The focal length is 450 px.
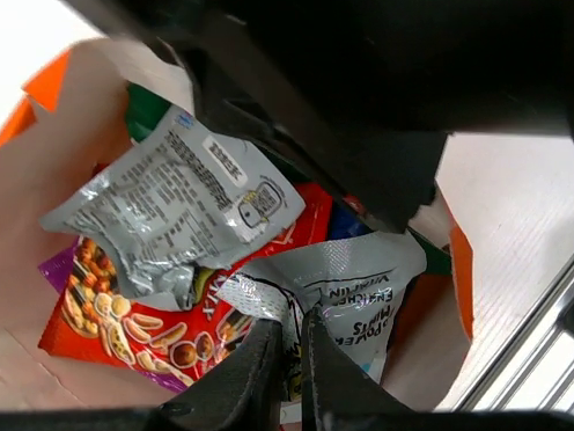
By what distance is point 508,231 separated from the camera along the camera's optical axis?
379 millimetres

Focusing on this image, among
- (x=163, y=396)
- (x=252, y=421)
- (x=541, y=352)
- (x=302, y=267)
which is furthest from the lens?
(x=541, y=352)

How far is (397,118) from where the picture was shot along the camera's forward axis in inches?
3.05

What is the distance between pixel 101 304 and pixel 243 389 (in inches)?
6.29

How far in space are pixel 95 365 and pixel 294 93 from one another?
0.222 m

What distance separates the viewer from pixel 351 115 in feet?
0.254

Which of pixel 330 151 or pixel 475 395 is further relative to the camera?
pixel 475 395

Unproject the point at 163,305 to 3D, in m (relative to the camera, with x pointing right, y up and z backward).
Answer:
(-0.055, -0.041, -0.206)

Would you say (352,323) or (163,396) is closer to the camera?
(352,323)

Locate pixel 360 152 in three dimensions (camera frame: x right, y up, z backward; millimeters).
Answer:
(14, 12, -83)

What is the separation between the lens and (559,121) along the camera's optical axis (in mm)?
61

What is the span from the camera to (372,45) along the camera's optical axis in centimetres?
6.8

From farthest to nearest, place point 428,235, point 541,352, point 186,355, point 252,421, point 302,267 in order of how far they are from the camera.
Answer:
point 541,352 > point 186,355 > point 428,235 > point 302,267 > point 252,421

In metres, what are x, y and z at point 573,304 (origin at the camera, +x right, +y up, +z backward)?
(0.234, -0.072, -0.346)

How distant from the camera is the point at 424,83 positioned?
0.220 ft

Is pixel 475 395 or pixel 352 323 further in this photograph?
pixel 475 395

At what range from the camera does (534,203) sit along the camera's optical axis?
0.379 meters

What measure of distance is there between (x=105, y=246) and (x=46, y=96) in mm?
71

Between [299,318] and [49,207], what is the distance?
0.511 ft

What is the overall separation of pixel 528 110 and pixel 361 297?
10.7cm

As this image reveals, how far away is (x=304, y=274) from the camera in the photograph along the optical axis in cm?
15.1

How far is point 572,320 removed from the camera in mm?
345
